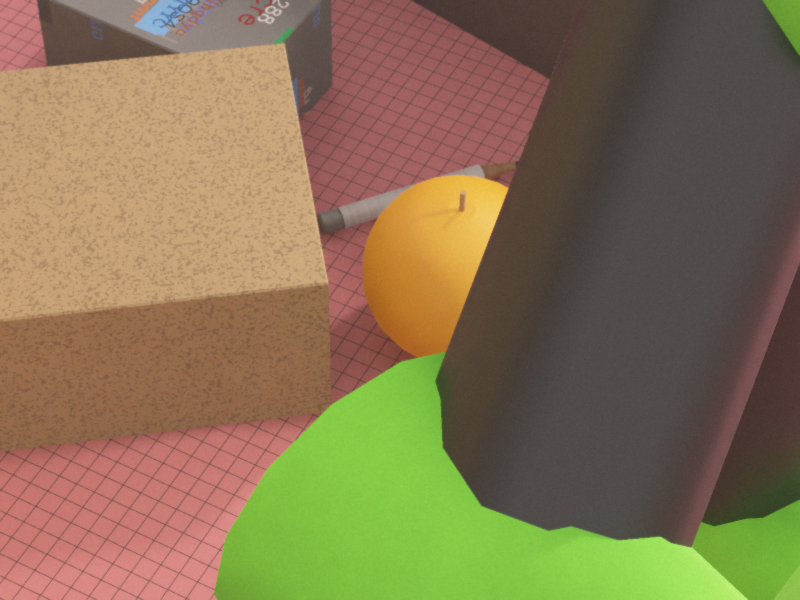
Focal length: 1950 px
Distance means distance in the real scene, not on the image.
Question: Calculate the distance from the spot at pixel (694, 27) to the spot at pixel (154, 74).
Answer: My estimate is 470mm.

Question: does the camera sit more than 200mm from the spot at pixel (747, 294)
Reply YES or NO.
Answer: YES

Question: So how far away from us is the spot at pixel (655, 278) in this picture?
Answer: It's roughly 399mm from the lens.

Question: Could you estimate how far the spot at pixel (37, 405) is from the camera?
Answer: 791mm, roughly.

Question: Report the depth value at the spot at pixel (194, 73).
Answer: 840mm, roughly.

Question: how far behind the spot at pixel (694, 27), depth-wise, is the spot at pixel (154, 74)?
Answer: by 438mm

Question: Looking at this photo, what's the depth of the spot at pixel (511, 498)?
Answer: Looks like 400mm.

